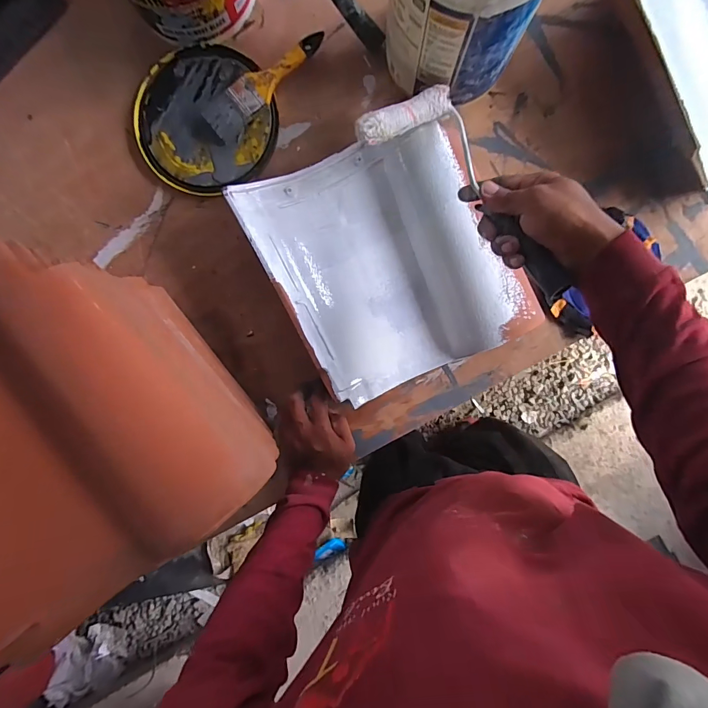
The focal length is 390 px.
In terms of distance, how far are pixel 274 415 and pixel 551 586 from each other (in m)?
0.406

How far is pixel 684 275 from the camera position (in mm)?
537

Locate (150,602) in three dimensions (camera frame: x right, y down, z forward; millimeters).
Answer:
(-753, 917, 1447)

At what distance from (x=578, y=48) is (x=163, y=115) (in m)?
0.561

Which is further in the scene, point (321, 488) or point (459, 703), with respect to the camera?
point (321, 488)

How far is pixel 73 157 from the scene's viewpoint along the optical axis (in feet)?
1.831

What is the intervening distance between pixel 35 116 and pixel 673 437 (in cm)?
84.4

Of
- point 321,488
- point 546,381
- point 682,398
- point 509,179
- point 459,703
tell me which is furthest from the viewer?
point 546,381

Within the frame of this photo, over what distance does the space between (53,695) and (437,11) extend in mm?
2168

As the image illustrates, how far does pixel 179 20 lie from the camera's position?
49.2 cm

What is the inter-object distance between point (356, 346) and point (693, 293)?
1362 millimetres

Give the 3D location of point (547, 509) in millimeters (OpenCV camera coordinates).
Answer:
(193, 154, 389)

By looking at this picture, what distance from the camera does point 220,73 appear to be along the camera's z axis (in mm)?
533

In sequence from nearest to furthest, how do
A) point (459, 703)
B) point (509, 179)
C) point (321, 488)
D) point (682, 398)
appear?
1. point (459, 703)
2. point (682, 398)
3. point (509, 179)
4. point (321, 488)

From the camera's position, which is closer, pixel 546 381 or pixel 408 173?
pixel 408 173

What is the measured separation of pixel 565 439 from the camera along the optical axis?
1281mm

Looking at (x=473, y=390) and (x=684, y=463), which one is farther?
(x=473, y=390)

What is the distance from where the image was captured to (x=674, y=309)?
0.305m

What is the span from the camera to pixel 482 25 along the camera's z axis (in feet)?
1.255

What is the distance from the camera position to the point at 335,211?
52.3 cm

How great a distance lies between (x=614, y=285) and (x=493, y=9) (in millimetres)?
272

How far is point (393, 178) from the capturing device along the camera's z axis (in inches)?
20.28

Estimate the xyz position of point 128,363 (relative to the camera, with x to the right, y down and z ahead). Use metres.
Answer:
(-0.203, 0.008, 0.352)
